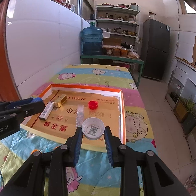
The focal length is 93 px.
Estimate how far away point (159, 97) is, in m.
1.28
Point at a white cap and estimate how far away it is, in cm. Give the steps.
Position in the image: (93, 128)
Edges: (81, 128), (104, 128)
Size in pixels = 104 − 81 = 23 px
Real size ≈ 3.0 cm
Depth = focal length × real size / size in pixels = 93 × 3.0 / 23 = 12.1 cm
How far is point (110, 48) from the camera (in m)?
1.00
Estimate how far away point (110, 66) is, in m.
0.68
